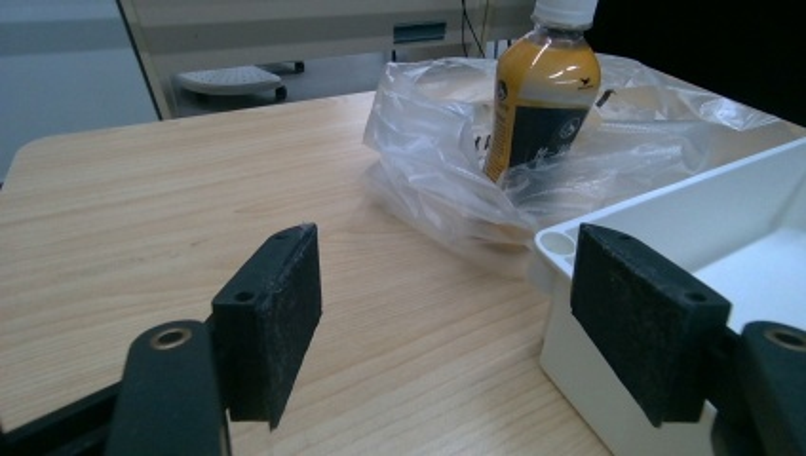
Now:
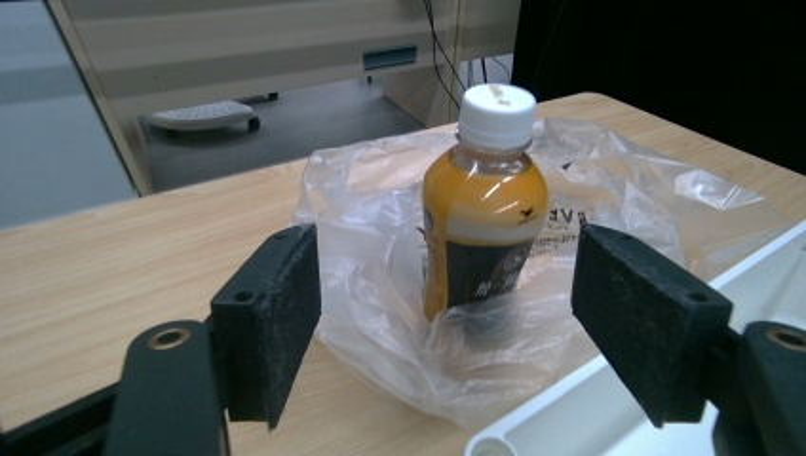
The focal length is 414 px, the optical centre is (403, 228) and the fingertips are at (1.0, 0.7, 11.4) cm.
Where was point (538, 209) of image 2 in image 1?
[594, 82]
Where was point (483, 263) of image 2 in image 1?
[545, 126]
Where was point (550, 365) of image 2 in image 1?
[598, 195]
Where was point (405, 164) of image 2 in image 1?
[459, 88]
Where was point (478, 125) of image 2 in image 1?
[554, 3]
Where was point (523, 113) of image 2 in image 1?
out of view
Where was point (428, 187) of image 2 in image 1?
[506, 64]
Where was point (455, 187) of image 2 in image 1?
[530, 59]
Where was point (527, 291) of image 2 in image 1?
[578, 151]
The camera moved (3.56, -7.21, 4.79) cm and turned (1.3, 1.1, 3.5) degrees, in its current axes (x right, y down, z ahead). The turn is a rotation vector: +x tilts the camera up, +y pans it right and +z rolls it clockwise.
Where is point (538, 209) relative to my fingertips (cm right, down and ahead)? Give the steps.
In image 1: (594, 82)
Lens distortion: small
With the camera's turn undone = (594, 82) rotated by (-1.3, -1.1, -3.5) degrees = (574, 83)
Shift in y = 83 - 209 = -126 px
Pixels from centre = 83 - 228 = -145 px
Depth = (focal length × move down - pixels from centre × move ahead) / shift = (414 × (-7.21) - (-145) × 4.79) / (-126) = (-2984.94 - (-694.55)) / (-126) = -2290.39 / (-126) = 18.2 cm
Right of the camera = (x - centre x) × depth / focal length = (538 - 403) × 18.2 / 414 = 5.9 cm
Down from the camera = (y - centre y) × depth / focal length = (209 - 228) × 18.2 / 414 = -0.8 cm
From the fingertips = (right, down, depth) - fingertips = (5.9, -0.8, 18.2) - (1.0, 0.7, 11.4) = (4.9, -1.5, 6.8) cm
Between the fingers? no
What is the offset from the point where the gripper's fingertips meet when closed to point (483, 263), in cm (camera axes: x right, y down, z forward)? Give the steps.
In image 1: (545, 126)
Lens distortion: small
With the camera's turn undone = (545, 126) rotated by (-1.3, -1.1, -3.5) degrees = (529, 128)
Shift in y = 128 - 263 = -135 px
Pixels from centre = 128 - 228 = -100 px
Depth = (focal length × move down - pixels from centre × move ahead) / shift = (414 × (-7.21) - (-100) × 4.79) / (-135) = (-2984.94 - (-479)) / (-135) = -2505.94 / (-135) = 18.6 cm
Right of the camera = (x - centre x) × depth / focal length = (483 - 403) × 18.6 / 414 = 3.6 cm
Down from the camera = (y - centre y) × depth / focal length = (263 - 228) × 18.6 / 414 = 1.6 cm
From the fingertips = (right, down, depth) - fingertips = (3.6, 1.6, 18.6) - (1.0, 0.7, 11.4) = (2.6, 0.9, 7.2) cm
Between the fingers? no
